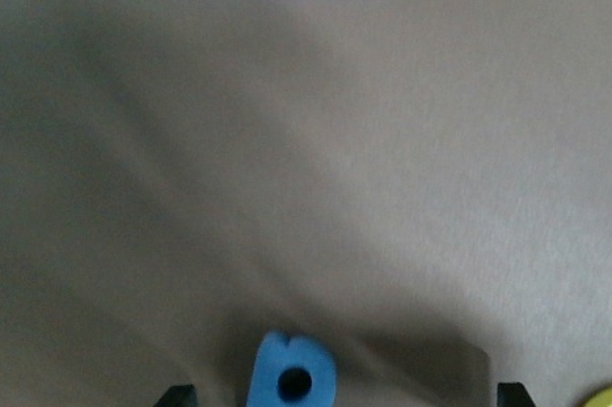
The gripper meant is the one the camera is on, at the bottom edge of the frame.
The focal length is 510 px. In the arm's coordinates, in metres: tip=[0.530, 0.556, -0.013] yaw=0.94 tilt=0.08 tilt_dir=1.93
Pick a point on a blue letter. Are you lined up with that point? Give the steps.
Blue letter: pixel (290, 393)
Where the gripper would land: (348, 390)
Offset right in the image: about -0.017 m
Offset up in the image: about 0.006 m
Image right, in the arm's axes = (cos(yaw), sin(yaw)) = (cos(0.94), sin(0.94)) = (0.590, 0.808)
Image up, in the arm's axes = (-sin(yaw), cos(yaw)) = (-0.808, 0.590)
Move = offset right * image right + offset up * image up = -0.017 * (0.590, 0.808) + 0.006 * (-0.808, 0.590) = (-0.015, -0.010) m
Goal = tip + move = (0.530, 0.556) + (-0.015, -0.010) = (0.515, 0.546) m
Length of the move = sqrt((-0.015)^2 + (-0.010)^2) = 0.018 m
Lined up (within 0.02 m)? 0.018 < 0.02, so yes
